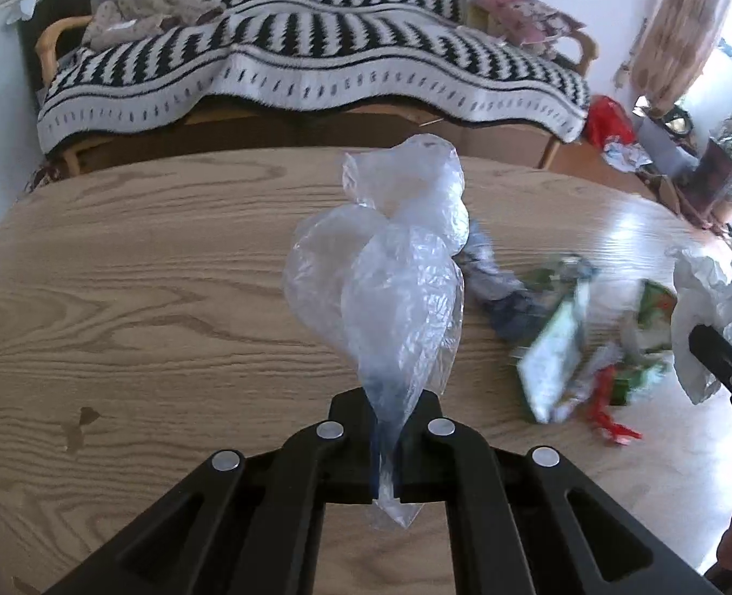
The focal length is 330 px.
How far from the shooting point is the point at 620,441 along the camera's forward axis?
18.5cm

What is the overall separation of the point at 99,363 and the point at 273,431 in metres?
0.137

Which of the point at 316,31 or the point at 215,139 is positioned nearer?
the point at 316,31

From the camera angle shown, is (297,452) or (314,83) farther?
(314,83)

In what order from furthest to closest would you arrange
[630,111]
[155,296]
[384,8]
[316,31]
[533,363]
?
[630,111], [384,8], [316,31], [155,296], [533,363]

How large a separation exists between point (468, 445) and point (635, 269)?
37.9cm

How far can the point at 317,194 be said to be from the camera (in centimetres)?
28.8

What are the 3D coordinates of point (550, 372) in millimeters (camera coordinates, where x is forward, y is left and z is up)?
(191, -121, -51)

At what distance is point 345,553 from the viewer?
14.1cm

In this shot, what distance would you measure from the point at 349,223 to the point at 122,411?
18.6 centimetres

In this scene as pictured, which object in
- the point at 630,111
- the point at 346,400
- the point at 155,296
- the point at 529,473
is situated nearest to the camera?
the point at 529,473

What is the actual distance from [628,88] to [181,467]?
2741 millimetres

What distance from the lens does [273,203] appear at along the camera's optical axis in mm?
275

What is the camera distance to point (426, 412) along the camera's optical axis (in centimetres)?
9.0

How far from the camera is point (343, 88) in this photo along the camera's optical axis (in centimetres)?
64.7

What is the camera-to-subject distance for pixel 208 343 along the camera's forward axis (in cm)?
19.9

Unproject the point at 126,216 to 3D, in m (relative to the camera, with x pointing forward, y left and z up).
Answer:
(0.248, 0.228, 0.073)

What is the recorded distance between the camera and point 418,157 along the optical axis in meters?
0.146

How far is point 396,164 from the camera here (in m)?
0.146

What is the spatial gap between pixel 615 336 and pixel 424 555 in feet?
0.797

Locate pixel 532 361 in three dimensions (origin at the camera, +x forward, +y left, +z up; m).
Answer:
(0.180, -0.099, -0.039)

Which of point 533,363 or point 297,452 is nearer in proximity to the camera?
point 297,452

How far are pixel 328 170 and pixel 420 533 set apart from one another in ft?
1.017
